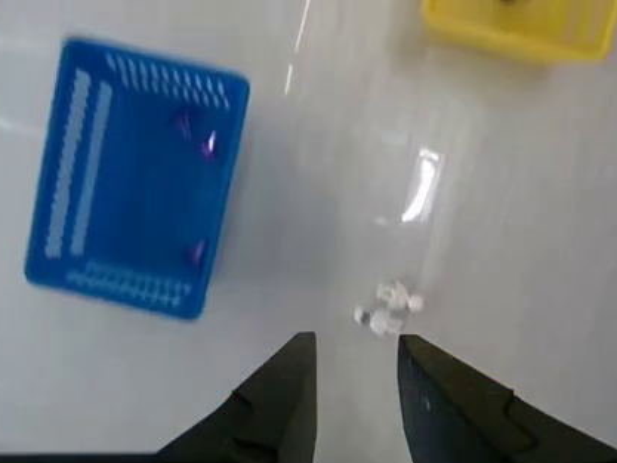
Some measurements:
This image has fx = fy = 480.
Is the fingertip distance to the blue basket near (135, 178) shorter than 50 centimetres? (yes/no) Yes
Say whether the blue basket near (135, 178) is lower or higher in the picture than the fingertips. Higher
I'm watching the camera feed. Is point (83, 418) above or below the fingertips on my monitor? Below
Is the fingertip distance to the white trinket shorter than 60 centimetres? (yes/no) Yes
